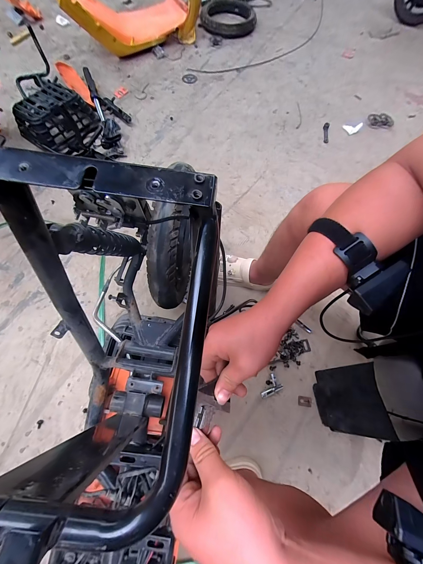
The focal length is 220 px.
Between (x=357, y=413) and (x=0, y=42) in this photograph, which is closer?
(x=357, y=413)

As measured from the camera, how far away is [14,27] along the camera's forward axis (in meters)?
1.329

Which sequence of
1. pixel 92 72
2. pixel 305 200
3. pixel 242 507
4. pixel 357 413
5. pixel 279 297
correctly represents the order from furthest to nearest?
pixel 92 72 → pixel 357 413 → pixel 305 200 → pixel 279 297 → pixel 242 507

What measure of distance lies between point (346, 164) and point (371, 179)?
1.033 m

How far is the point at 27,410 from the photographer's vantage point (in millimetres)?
681

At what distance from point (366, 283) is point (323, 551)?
250 millimetres

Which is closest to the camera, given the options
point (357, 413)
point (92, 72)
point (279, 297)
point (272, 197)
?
point (279, 297)

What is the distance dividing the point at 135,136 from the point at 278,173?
706 millimetres

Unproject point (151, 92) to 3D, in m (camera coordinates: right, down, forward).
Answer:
(-0.320, -1.007, 1.171)

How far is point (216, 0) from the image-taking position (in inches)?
54.00

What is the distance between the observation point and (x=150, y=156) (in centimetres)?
101.8

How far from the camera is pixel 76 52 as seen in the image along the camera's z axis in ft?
4.127

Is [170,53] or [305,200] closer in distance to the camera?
[305,200]

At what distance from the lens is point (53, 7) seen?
1335mm

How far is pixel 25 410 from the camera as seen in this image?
68.1 cm

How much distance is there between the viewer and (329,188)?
1.112 feet

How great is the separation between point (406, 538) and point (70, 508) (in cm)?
26.4

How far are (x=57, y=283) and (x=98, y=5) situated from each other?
1747 mm

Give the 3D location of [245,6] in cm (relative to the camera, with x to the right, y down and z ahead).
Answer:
(21.1, -173.1, 138.6)

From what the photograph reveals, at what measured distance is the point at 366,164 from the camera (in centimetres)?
107.6

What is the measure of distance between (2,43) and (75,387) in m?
1.943

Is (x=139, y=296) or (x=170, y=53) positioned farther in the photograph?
(x=170, y=53)

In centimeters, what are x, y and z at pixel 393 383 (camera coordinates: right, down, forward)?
(34.5, 19.3, 41.8)
